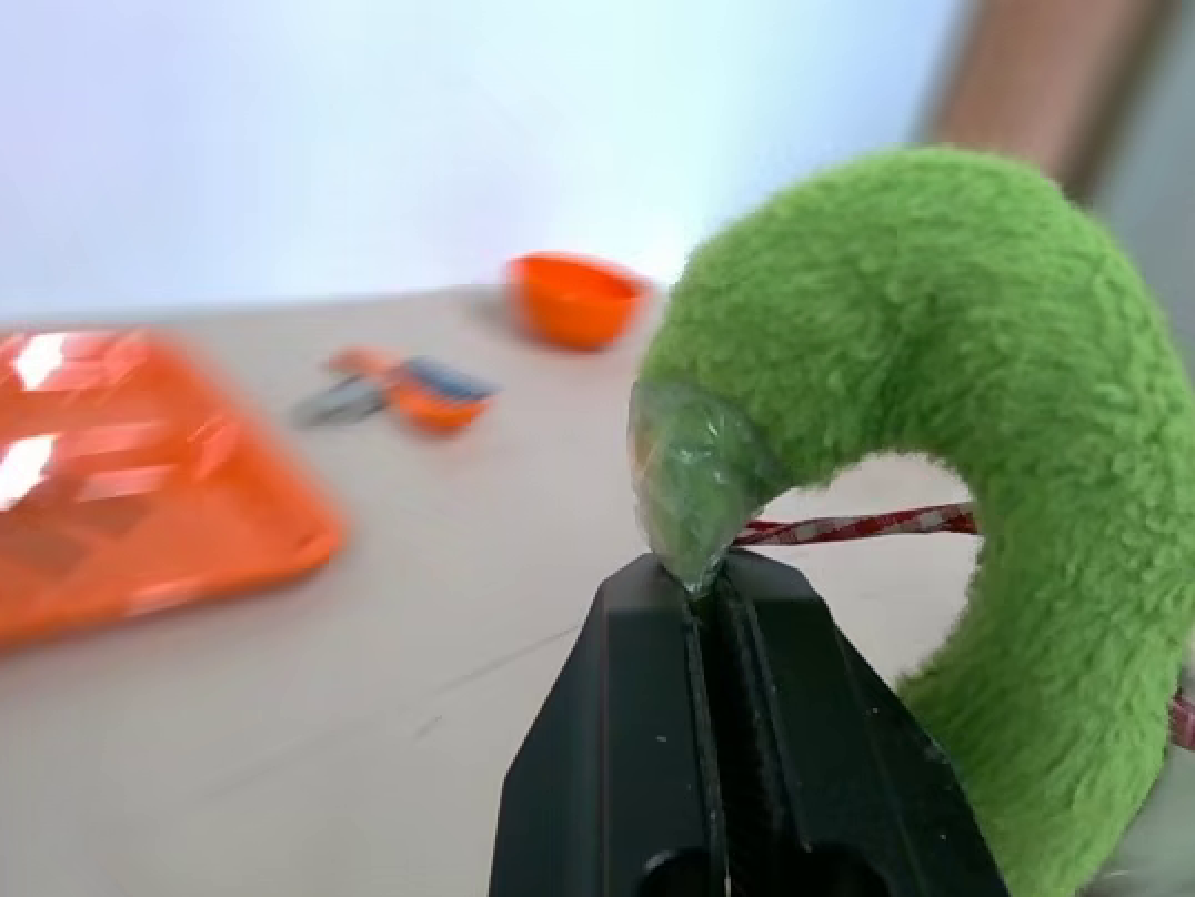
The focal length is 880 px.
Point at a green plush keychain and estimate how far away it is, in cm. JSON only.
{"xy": [916, 300], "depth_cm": 7.4}
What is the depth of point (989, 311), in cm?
7.2
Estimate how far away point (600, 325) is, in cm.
66.9
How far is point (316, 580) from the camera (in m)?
0.40
